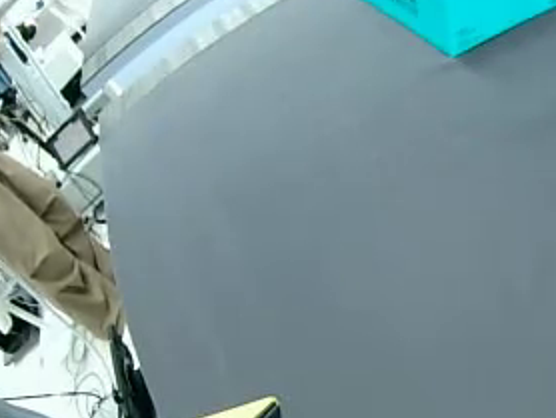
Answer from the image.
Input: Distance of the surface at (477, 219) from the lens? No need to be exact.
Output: 45 centimetres.
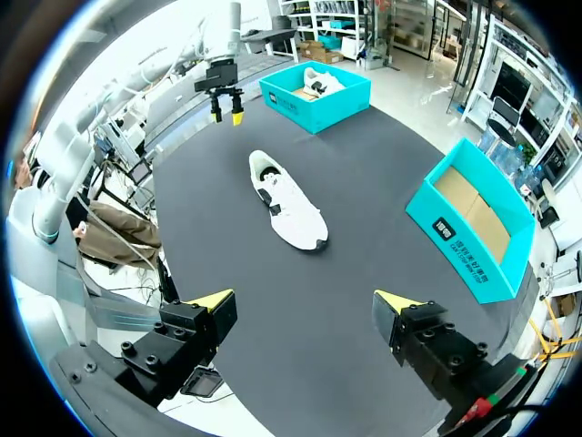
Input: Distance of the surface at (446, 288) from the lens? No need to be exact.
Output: 37 centimetres.
